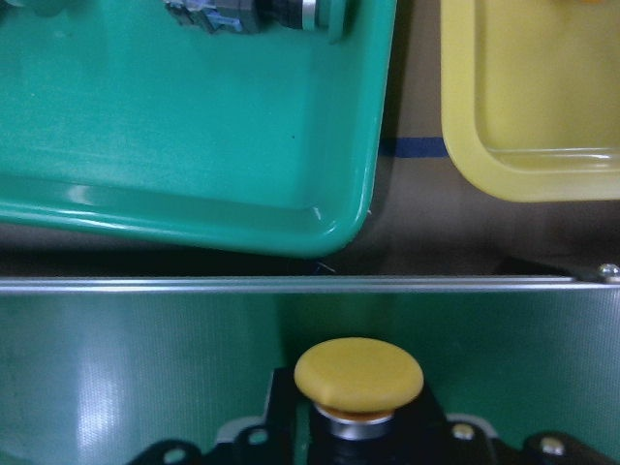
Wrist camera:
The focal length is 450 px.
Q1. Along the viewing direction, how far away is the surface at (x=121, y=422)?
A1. 15.6 centimetres.

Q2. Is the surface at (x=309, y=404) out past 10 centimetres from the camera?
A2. Yes.

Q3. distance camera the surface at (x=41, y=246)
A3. 22.3 centimetres.

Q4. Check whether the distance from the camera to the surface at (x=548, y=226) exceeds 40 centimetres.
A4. No.

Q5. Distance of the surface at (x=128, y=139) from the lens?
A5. 21.8 centimetres.

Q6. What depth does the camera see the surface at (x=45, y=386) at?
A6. 15.4 centimetres.

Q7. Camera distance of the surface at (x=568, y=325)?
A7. 15.7 centimetres.

